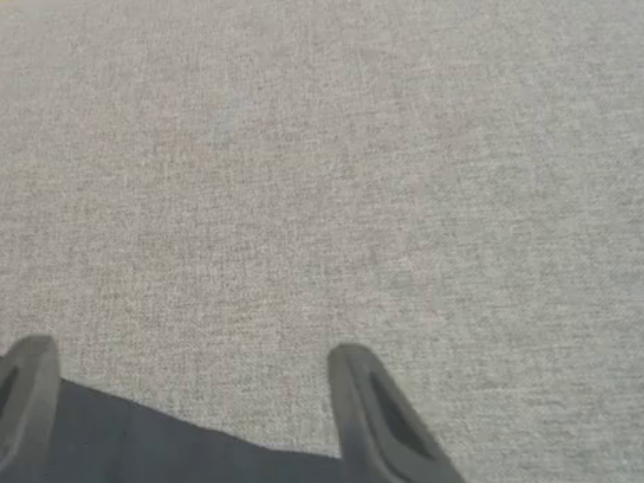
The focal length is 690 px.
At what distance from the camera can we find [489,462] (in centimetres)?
15.5

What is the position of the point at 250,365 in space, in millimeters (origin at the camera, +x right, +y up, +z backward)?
(-18, -31, -171)

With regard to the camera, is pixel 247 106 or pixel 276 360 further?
pixel 247 106

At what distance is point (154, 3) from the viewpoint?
293 millimetres

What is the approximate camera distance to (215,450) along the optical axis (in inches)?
5.94

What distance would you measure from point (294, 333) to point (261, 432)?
29 millimetres

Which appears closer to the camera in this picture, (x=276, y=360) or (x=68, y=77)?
(x=276, y=360)

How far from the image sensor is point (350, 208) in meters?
0.205

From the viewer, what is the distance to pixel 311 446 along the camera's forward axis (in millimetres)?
157

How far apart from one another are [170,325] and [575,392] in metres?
0.097

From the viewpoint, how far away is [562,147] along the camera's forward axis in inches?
8.54

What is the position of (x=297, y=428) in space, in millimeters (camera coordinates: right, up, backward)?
(-6, -44, -159)

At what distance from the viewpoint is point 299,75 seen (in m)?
0.249

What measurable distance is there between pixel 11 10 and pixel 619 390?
0.288 m

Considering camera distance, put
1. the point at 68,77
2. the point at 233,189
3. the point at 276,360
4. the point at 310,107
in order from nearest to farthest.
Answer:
the point at 276,360, the point at 233,189, the point at 310,107, the point at 68,77

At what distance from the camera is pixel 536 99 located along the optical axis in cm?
23.2

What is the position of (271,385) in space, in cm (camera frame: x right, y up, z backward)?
(-1.2, -3.5, -16.7)

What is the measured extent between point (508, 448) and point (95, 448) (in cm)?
9.2

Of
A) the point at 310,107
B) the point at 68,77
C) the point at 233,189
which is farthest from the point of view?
the point at 68,77

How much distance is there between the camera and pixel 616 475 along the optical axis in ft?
0.504

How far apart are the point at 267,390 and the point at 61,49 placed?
0.618 ft

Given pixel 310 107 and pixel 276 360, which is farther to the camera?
pixel 310 107

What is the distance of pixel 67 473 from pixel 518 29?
206 millimetres
